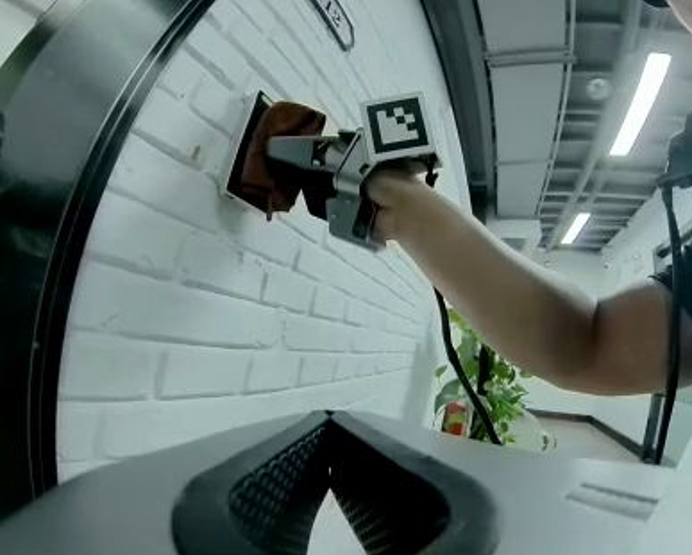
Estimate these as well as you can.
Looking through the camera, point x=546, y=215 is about 159.1 in away.
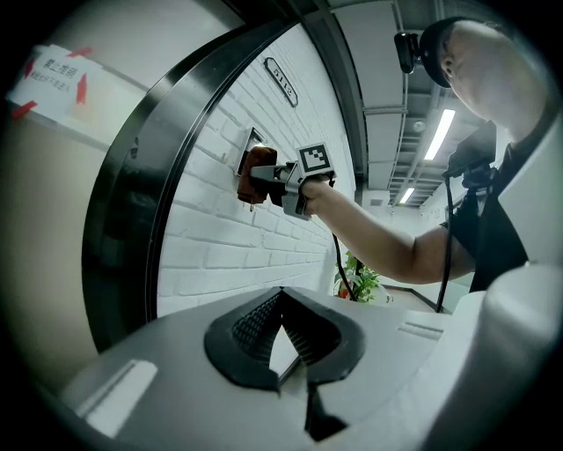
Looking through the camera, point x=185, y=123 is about 6.8 in away.
